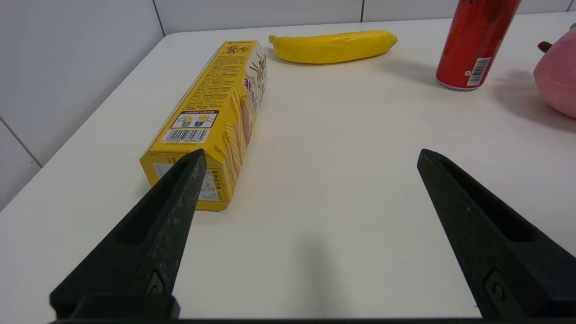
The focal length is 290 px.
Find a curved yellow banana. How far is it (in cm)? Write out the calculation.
Position in the image: (333, 46)
Opposite edges: (273, 50), (393, 45)
Apparent size = sqrt((393 - 273)^2 + (50 - 45)^2) = 120 px
Real size: about 18.2 cm
Depth = focal length * real size / apparent size = 290 * 18.2 / 120 = 44.0 cm
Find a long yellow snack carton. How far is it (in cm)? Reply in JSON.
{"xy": [216, 117], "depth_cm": 22.0}
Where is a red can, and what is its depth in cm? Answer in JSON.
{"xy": [474, 42], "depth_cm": 31.8}
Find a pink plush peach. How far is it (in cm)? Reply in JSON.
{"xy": [558, 76], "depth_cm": 28.1}
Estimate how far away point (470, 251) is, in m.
0.089
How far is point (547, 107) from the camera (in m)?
0.321
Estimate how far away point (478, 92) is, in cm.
35.1
